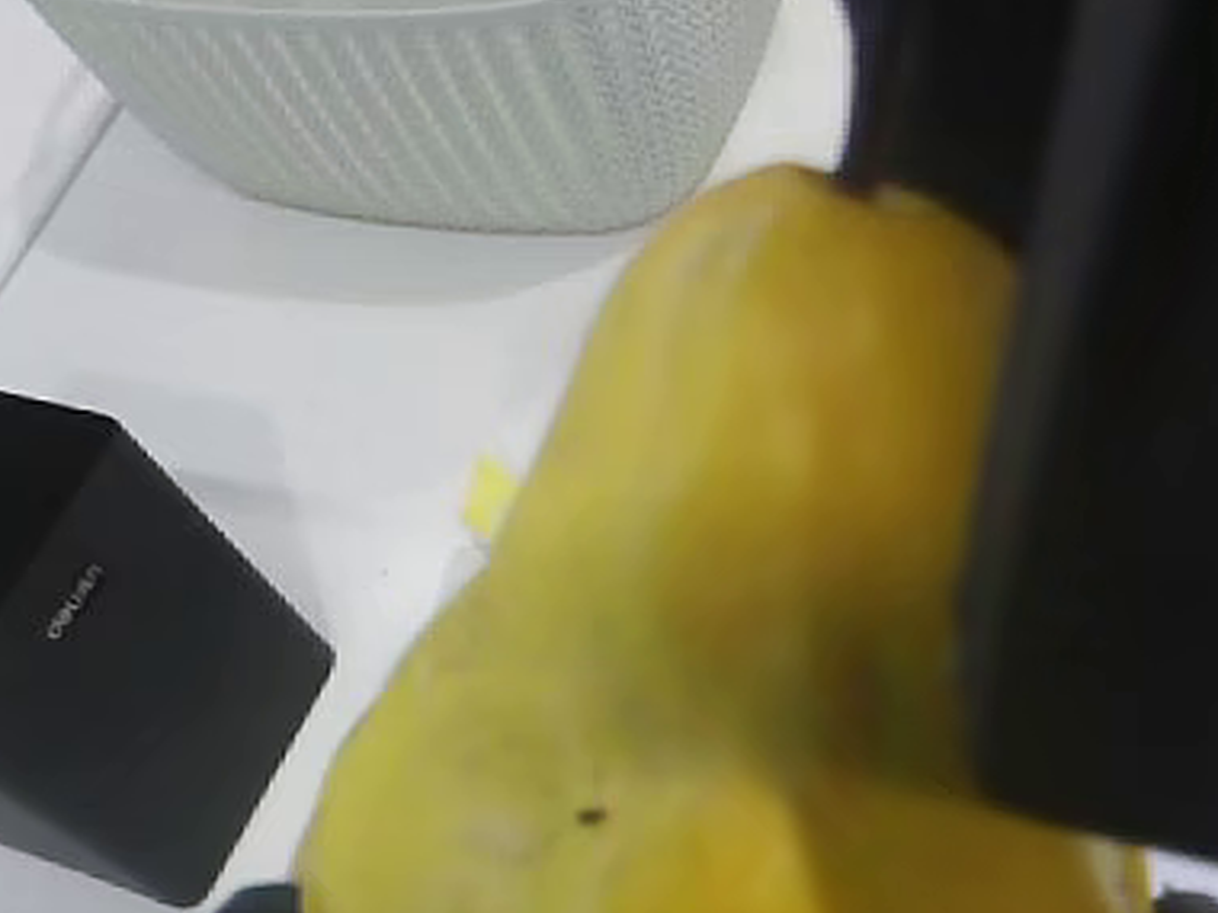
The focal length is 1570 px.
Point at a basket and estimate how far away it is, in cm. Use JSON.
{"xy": [456, 49], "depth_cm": 38.2}
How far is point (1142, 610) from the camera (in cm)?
7.0
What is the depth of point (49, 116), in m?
0.551
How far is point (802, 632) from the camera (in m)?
0.091
